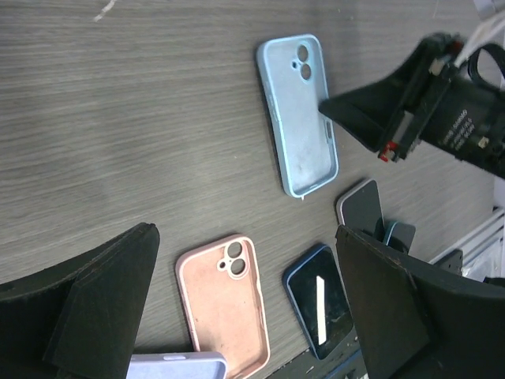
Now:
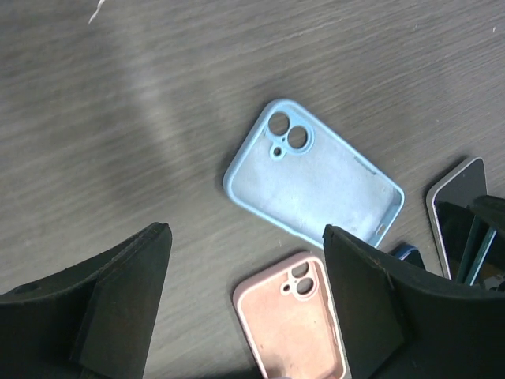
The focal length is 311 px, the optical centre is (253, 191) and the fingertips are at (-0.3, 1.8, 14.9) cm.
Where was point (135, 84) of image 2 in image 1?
[120, 71]
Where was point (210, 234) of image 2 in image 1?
[162, 204]
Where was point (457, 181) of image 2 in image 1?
[358, 195]
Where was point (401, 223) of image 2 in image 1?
[317, 225]
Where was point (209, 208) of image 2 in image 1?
[164, 181]
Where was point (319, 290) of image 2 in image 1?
[250, 271]
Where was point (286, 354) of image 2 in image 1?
[218, 333]
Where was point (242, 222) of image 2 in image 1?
[190, 198]
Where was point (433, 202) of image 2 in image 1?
[341, 209]
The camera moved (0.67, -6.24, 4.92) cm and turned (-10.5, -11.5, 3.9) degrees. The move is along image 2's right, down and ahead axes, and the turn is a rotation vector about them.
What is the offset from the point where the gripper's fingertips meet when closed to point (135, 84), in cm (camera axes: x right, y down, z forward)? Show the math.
In image 1: (120, 71)
Lens distortion: small
Without the rotation = (120, 71) rotated by (10.5, 11.5, -3.9) degrees = (171, 19)
Parallax in y = 19 - 84 = -65 px
Pixels from centre = 19 - 191 = -172 px
Depth = (focal length × move down - pixels from centre × move ahead) / parallax = (311 × (-6.24) - (-172) × 4.92) / (-65) = (-1940.64 - (-846.24)) / (-65) = -1094.4 / (-65) = 16.8 cm
Right of the camera = (x - centre x) × depth / focal length = (135 - 253) × 16.8 / 311 = -6.4 cm
Down from the camera = (y - centre y) × depth / focal length = (84 - 191) × 16.8 / 311 = -5.8 cm
From the fingertips = (right, down, depth) - fingertips = (-6.4, -5.8, 16.8) - (-0.3, 1.8, 14.9) = (-6.1, -7.6, 1.9) cm
Between the fingers? no
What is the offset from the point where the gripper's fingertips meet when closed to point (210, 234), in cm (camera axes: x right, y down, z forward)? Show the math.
In image 1: (162, 204)
Lens distortion: small
Without the rotation = (162, 204) rotated by (10.5, 11.5, -3.9) degrees = (226, 151)
Parallax in y = 151 - 234 = -83 px
Pixels from centre = 151 - 191 = -40 px
Depth = (focal length × move down - pixels from centre × move ahead) / parallax = (311 × (-6.24) - (-40) × 4.92) / (-83) = (-1940.64 - (-196.8)) / (-83) = -1743.84 / (-83) = 21.0 cm
Right of the camera = (x - centre x) × depth / focal length = (210 - 253) × 21.0 / 311 = -2.9 cm
Down from the camera = (y - centre y) × depth / focal length = (234 - 191) × 21.0 / 311 = 2.9 cm
From the fingertips = (right, down, depth) - fingertips = (-2.9, 2.9, 21.0) - (-0.3, 1.8, 14.9) = (-2.6, 1.1, 6.1) cm
Between the fingers? no
